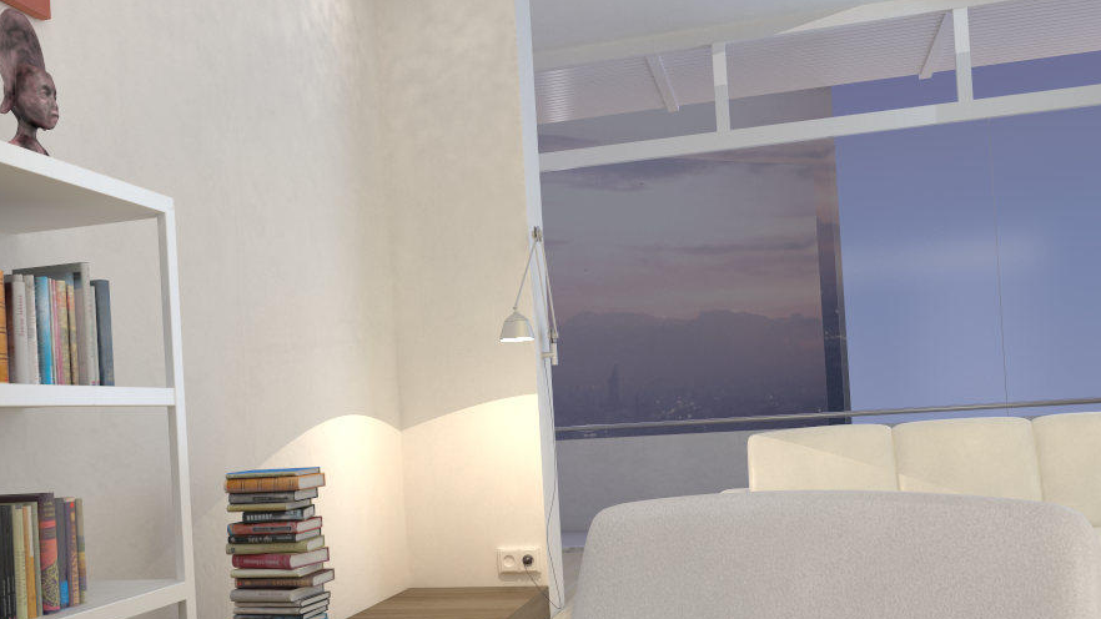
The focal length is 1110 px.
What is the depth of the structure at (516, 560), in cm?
534.0
